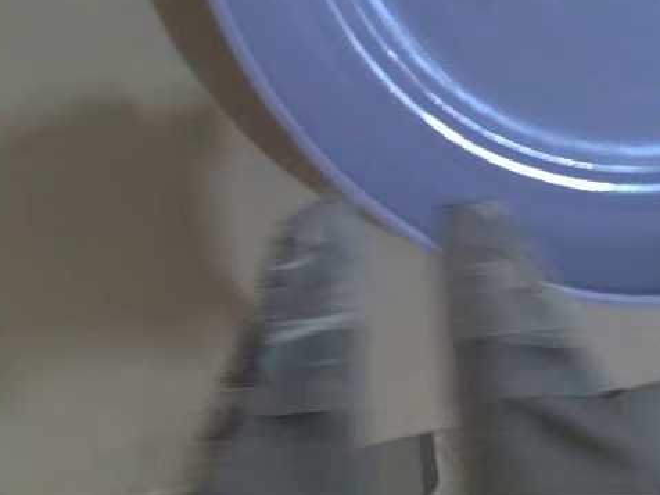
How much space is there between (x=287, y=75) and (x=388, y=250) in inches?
1.96

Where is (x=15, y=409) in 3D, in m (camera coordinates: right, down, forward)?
(-0.077, 0.040, 0.218)

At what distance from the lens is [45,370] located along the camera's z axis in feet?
0.703

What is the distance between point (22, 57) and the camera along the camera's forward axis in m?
0.182

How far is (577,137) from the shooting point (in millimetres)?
200

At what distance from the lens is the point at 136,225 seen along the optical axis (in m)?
0.200

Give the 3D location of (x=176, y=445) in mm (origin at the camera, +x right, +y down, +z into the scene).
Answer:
(-39, 50, 226)

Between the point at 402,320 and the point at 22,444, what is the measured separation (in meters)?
0.099

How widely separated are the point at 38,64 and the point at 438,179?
8.5 cm

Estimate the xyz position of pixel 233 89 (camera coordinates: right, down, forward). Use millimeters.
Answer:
(-20, -33, 188)

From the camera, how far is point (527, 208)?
0.646 ft

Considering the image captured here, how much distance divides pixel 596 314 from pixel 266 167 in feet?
0.290

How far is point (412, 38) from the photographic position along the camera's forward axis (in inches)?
7.37

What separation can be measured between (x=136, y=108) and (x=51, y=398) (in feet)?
0.253

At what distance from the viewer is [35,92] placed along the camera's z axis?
0.607 feet

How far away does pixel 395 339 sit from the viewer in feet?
0.714

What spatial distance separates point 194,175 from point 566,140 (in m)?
0.082

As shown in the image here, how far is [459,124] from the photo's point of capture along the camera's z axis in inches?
7.67
